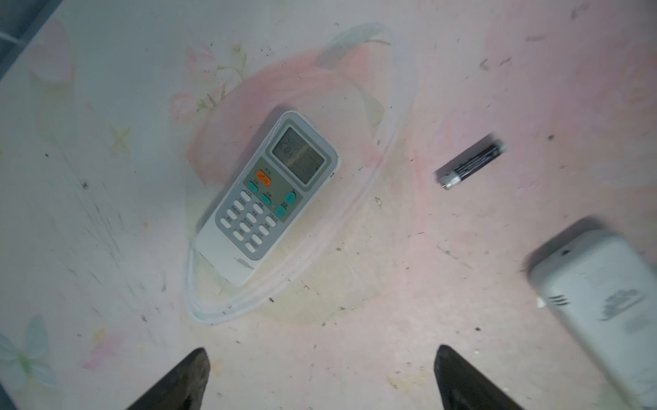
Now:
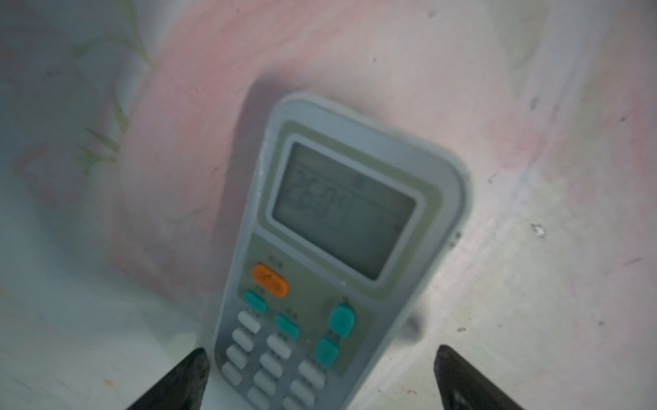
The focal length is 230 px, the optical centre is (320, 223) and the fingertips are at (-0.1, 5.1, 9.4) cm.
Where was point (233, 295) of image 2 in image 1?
[240, 183]
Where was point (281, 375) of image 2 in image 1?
[254, 223]
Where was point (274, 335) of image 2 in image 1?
[257, 203]
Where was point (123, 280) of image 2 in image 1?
[186, 165]
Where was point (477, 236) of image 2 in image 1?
[352, 196]
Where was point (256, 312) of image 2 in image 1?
[250, 192]
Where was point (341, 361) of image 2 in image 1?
[284, 215]
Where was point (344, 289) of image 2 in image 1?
[293, 186]
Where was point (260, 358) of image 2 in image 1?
[246, 214]
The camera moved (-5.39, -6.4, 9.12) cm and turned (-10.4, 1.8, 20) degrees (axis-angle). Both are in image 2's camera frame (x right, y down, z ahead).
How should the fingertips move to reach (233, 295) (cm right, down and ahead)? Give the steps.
In image 1: (240, 183)
Lens distortion: small, but non-square pixels can throw off triangulation
Depth ≈ 8.9 cm
Right of the camera ≈ -3.3 cm
Down from the camera ≈ 2.6 cm
From the fingertips = (right, down, depth) - fingertips = (-3.3, 2.6, 8.9) - (-0.1, 5.1, 9.4) = (-3.2, -2.5, -0.5) cm
Would the fingertips close on that exact spot? no
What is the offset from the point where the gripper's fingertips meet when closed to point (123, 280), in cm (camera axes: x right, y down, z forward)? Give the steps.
In image 1: (186, 165)
Lens distortion: small, but non-square pixels can throw off triangulation
Depth ≈ 10.5 cm
Right of the camera ≈ -9.0 cm
Down from the camera ≈ 2.4 cm
From the fingertips = (right, down, depth) - fingertips = (-9.0, 2.4, 10.5) - (-0.1, 5.1, 9.4) = (-8.9, -2.7, 1.1) cm
Would the fingertips close on that exact spot? no
